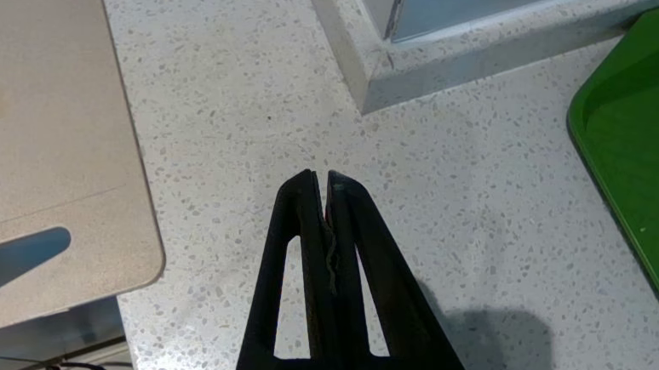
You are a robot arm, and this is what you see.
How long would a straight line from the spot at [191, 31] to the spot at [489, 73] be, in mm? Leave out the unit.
202
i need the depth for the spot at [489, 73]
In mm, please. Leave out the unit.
375
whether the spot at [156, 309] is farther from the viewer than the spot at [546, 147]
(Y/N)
N
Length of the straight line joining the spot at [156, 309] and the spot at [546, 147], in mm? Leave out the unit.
257
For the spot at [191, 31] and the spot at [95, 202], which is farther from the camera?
spot at [191, 31]
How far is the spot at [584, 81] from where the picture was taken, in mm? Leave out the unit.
382
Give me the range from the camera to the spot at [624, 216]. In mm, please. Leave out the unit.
335
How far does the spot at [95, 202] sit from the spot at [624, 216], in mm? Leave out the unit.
311
